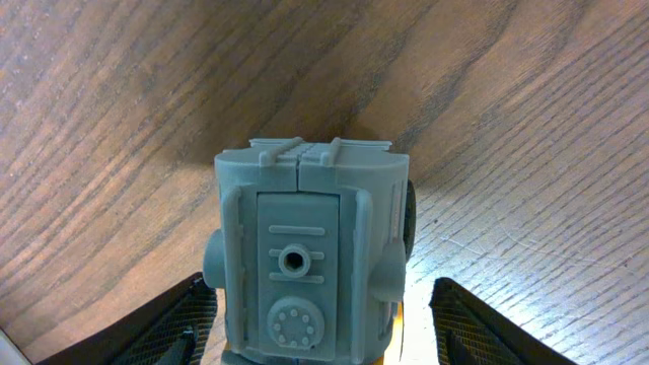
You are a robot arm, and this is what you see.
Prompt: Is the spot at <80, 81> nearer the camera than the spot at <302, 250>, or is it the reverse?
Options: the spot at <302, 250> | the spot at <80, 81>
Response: the spot at <302, 250>

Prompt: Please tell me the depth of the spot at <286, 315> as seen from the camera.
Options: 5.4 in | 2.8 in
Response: 2.8 in

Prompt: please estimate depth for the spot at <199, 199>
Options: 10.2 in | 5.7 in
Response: 5.7 in

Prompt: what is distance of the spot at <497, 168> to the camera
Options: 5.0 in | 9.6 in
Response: 5.0 in

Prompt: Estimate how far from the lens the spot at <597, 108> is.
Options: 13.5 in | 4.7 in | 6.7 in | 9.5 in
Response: 4.7 in

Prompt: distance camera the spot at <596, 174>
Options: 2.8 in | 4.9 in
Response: 4.9 in

